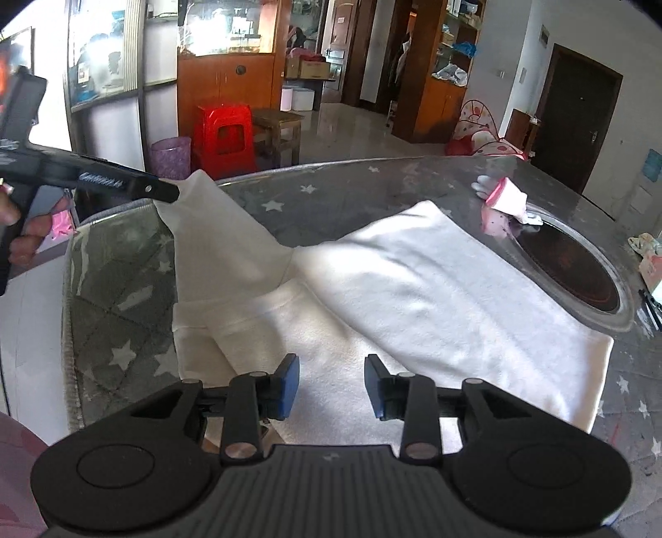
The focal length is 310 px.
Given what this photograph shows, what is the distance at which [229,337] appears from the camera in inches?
7.25

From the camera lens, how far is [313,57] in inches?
127.42

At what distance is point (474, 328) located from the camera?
0.747 ft

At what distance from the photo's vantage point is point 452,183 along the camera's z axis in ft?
1.58

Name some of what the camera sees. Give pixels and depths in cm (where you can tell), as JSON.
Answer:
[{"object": "red plastic stool", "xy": [225, 138], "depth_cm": 157.6}, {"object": "table", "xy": [355, 186], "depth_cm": 40.5}, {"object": "orange-brown cabinet", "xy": [225, 78], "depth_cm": 156.1}, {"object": "small wooden stool", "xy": [279, 128], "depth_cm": 176.9}, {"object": "pale polished floor", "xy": [352, 123], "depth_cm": 336.6}, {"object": "dark brown door", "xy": [572, 111]}]

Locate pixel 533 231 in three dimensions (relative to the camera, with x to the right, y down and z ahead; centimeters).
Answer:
(33.1, -8.9, 41.6)

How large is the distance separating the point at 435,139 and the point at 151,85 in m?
3.13

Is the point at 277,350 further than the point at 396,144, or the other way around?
the point at 396,144

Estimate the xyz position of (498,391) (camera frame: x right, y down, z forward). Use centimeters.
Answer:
(4.9, 3.1, 7.7)

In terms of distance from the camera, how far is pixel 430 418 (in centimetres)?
6.8

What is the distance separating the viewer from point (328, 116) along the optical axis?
3500mm

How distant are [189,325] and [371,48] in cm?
506.9

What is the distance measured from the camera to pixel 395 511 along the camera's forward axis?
0.131ft

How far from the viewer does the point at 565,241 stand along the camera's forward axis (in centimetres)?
42.2

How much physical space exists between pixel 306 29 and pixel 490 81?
2607 millimetres

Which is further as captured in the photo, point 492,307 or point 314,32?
point 314,32

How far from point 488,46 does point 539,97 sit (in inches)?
44.28

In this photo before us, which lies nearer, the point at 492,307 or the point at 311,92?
the point at 492,307
